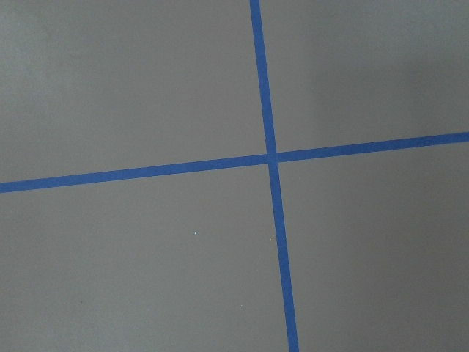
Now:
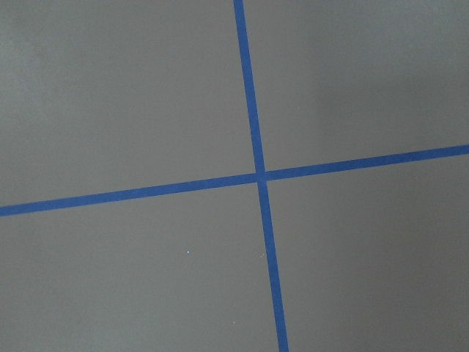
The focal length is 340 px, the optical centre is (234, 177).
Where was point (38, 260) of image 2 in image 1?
[40, 240]
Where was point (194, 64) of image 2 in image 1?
[205, 40]
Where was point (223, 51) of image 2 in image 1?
[235, 27]
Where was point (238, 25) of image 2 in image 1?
[251, 0]
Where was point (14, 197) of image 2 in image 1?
[15, 174]
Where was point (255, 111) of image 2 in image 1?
[267, 90]
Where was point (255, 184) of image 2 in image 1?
[266, 165]
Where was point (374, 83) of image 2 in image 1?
[389, 64]
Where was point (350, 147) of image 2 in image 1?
[363, 129]
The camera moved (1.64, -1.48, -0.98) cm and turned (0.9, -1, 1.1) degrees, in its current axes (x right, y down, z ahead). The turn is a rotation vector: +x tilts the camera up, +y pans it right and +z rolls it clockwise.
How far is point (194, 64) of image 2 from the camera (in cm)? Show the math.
In image 1: (205, 40)
Lens distortion: small
Corrected for the turn = (205, 40) rotated by (-0.9, 1, -1.1) degrees = (209, 47)
Disparity in y = 47 - 64 = -17 px
Pixels from centre = 47 - 177 = -130 px
Depth = (focal length * move down - pixels from centre * move ahead) / disparity = (340 * (-1.48) - (-130) * (-0.98)) / (-17) = (-503.2 - 127.4) / (-17) = -630.6 / (-17) = 37.1 cm
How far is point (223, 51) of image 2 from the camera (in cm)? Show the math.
In image 1: (235, 27)
Lens distortion: small
Corrected for the turn = (235, 27) rotated by (-0.9, 1, -1.1) degrees = (238, 33)
Disparity in y = 33 - 51 = -18 px
Pixels from centre = 33 - 177 = -144 px
Depth = (focal length * move down - pixels from centre * move ahead) / disparity = (340 * (-1.48) - (-144) * (-0.98)) / (-18) = (-503.2 - 141.12) / (-18) = -644.32 / (-18) = 35.8 cm
